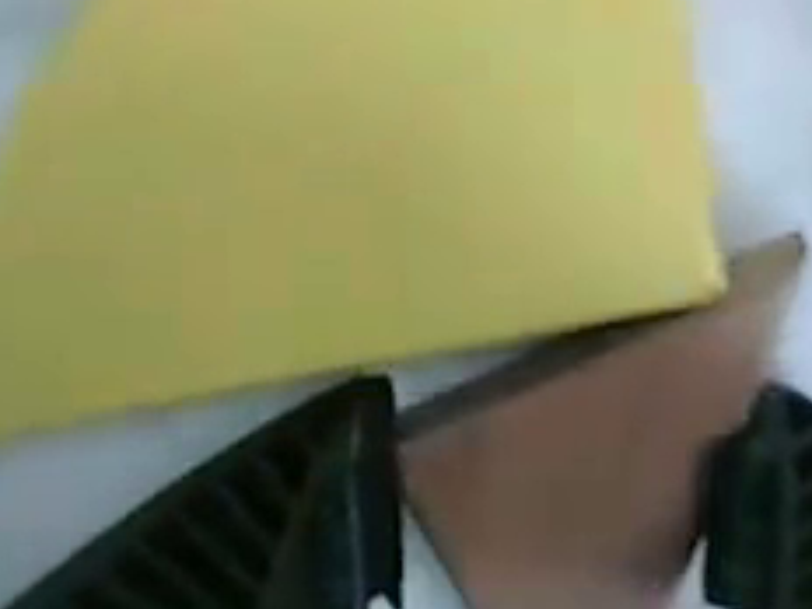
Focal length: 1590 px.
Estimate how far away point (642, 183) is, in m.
0.115
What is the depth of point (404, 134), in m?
0.116
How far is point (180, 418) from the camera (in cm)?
12.9
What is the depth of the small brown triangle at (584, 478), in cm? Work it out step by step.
Actual size: about 2.3 cm
Endpoints: (415, 408), (693, 523)
Size in the image = sqrt((693 - 415)^2 + (523 - 408)^2) = 301 px
Distance = focal length * actual size / size in the image = 1590 * 2.3 / 301 = 12.1 cm
